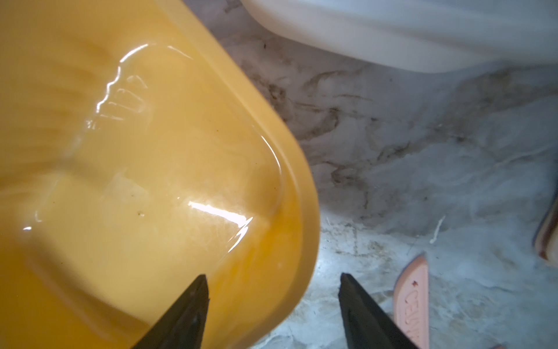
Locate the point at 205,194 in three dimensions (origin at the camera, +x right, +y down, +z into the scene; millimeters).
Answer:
(-47, 13, 131)

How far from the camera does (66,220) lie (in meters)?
0.15

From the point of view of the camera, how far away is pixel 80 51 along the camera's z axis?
104 millimetres

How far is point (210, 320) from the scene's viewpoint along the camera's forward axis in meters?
0.12

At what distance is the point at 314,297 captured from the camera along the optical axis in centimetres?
14.1

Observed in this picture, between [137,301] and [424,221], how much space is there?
215mm

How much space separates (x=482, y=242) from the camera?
117mm

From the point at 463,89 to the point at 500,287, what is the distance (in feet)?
0.38

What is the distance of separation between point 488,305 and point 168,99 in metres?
0.23

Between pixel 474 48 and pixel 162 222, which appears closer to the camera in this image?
pixel 474 48

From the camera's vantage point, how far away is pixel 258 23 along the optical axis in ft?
0.37

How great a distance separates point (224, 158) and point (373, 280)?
4.92 inches

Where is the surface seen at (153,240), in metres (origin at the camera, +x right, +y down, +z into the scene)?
(-0.088, 0.045, 0.142)

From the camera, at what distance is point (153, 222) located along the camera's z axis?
13.9cm

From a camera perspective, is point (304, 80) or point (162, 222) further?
point (162, 222)

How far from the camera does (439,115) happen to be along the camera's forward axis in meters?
0.11

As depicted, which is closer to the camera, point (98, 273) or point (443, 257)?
point (443, 257)
